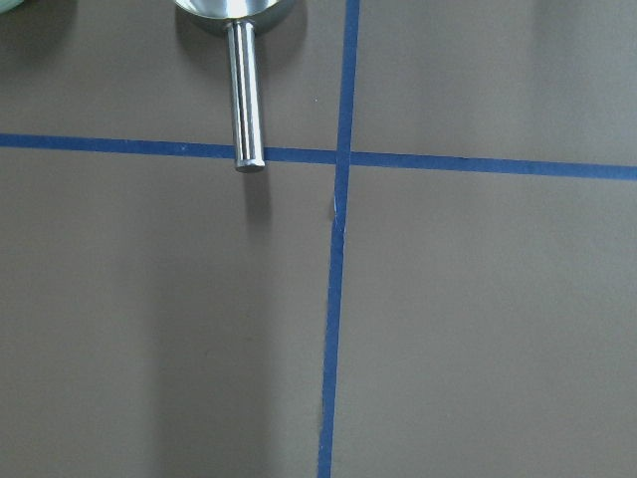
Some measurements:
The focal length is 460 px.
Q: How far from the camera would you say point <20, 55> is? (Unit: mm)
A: 342
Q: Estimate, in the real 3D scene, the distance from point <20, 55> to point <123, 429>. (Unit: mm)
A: 291
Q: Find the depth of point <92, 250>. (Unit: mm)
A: 344
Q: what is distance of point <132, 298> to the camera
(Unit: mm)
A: 344
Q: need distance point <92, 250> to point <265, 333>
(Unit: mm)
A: 143
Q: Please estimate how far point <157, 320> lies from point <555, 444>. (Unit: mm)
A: 308
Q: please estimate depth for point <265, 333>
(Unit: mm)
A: 342
